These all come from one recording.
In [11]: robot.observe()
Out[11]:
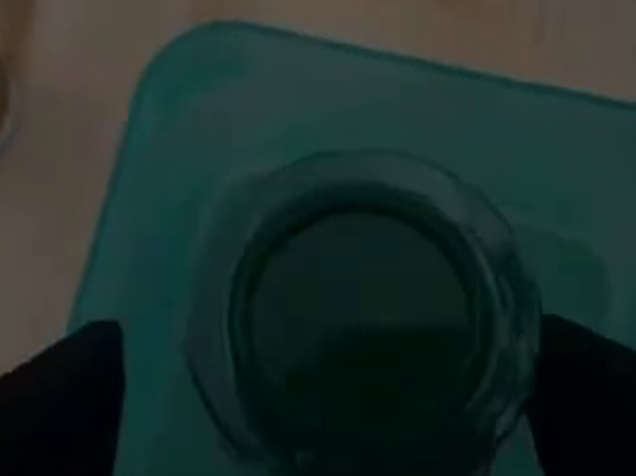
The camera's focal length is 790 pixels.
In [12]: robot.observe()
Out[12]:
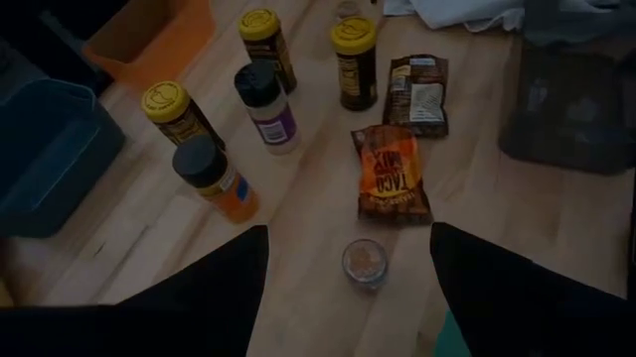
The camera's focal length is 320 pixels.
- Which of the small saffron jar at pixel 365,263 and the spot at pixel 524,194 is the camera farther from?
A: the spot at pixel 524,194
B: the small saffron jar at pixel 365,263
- A
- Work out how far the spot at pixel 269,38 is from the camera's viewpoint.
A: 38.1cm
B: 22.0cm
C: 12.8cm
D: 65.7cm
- A
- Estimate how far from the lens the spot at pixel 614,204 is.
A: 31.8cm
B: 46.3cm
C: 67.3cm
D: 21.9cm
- A
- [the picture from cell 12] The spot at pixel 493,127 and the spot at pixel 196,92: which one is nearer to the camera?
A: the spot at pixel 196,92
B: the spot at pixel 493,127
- B
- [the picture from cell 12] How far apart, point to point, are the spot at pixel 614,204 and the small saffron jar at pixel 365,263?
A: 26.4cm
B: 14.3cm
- A
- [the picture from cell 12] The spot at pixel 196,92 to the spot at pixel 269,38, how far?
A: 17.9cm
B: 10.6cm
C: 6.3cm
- A
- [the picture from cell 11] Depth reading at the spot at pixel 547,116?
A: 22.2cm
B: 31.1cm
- A
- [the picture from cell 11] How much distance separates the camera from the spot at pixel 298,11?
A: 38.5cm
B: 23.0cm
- B
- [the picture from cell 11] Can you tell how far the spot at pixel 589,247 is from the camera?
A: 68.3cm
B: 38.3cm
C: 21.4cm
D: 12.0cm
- C
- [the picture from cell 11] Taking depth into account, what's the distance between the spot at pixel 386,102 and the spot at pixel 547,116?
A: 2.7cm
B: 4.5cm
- B
